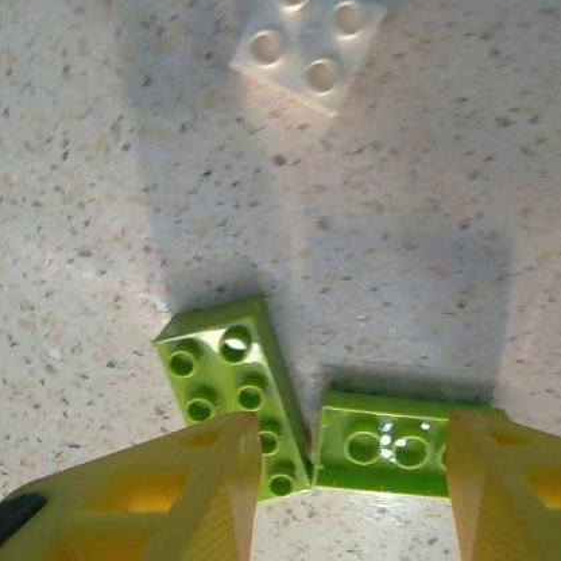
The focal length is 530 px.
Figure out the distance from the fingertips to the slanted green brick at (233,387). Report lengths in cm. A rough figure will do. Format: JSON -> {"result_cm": 8}
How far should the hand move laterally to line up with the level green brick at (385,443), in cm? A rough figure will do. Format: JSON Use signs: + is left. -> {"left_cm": -1}
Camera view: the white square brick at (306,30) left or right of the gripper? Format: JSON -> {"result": "left"}
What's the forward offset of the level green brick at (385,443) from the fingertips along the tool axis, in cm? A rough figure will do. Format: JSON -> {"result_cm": 6}
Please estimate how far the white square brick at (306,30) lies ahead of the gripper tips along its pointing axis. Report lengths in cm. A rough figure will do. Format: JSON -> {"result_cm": 8}
